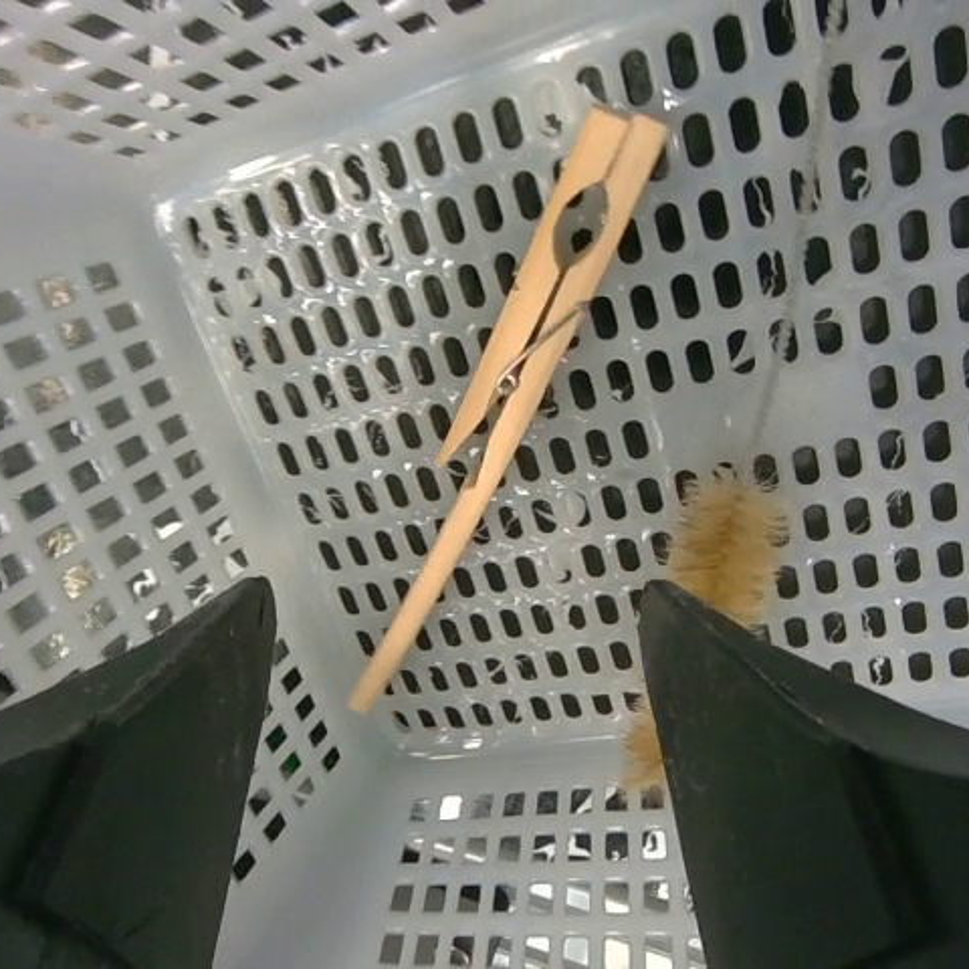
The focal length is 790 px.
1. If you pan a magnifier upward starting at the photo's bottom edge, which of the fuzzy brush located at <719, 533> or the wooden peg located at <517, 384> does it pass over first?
The fuzzy brush
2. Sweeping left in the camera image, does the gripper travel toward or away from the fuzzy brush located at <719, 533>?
Away from
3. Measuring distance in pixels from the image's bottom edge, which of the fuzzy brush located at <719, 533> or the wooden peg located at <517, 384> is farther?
The wooden peg
